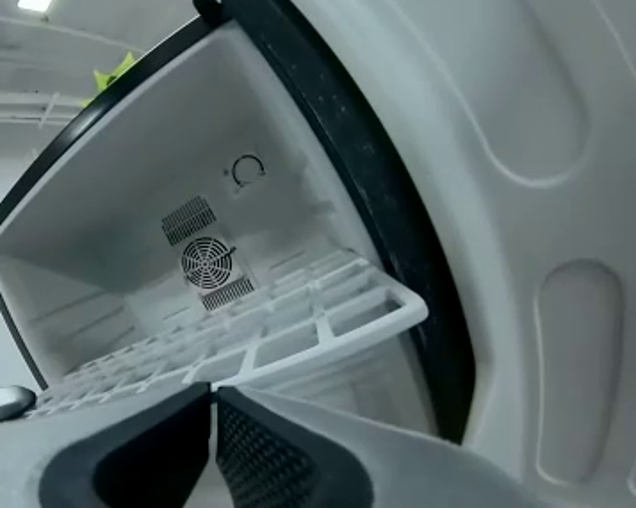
Q1. Measure the straight-line distance from point <211, 211> to the fan grille near <207, 264>. I need it in cm. No need to be exact. Return JSON.
A1. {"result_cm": 8}

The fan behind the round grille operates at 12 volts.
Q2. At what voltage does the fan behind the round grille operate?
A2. The fan operates at 12 volts.

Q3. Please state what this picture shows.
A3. A two-fingered gripper is positioned before an open, refrigerator-like appliance with a white grid shelf, a round fan grille on its back wall and a molded door to the right.

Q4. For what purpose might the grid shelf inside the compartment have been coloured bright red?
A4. The grid shelf is white, not bright red.

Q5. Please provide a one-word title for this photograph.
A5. Refrigerator

Q6. For this image, determine the depth of point <13, 50>. I need it in cm. No need to be exact. Return JSON.
A6. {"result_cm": 92}

Q7. Tell me the distance from the camera to the fan grille near <207, 264>. I need it in cm. No need to be exact. Return JSON.
A7. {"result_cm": 38}

